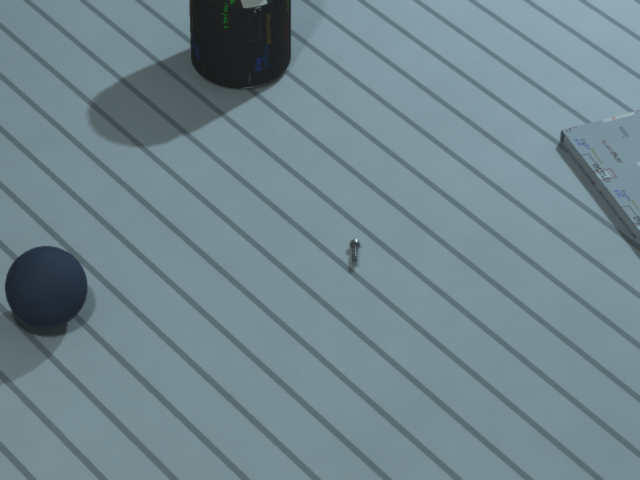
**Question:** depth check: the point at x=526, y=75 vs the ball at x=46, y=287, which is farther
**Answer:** The point at x=526, y=75.

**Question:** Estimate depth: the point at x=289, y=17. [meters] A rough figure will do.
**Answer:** ~1.7 meters.

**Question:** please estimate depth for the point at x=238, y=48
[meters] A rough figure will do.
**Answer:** ~1.7 meters.

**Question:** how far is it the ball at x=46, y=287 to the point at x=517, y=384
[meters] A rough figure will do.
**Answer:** ~0.3 meters.

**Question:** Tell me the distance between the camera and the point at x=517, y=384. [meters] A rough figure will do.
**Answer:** ~1.5 meters.

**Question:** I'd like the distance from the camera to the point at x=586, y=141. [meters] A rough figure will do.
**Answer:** ~1.7 meters.

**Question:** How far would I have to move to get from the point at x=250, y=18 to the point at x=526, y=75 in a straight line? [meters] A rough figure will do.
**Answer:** ~0.2 meters.

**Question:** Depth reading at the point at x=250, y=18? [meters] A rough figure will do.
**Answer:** ~1.7 meters.

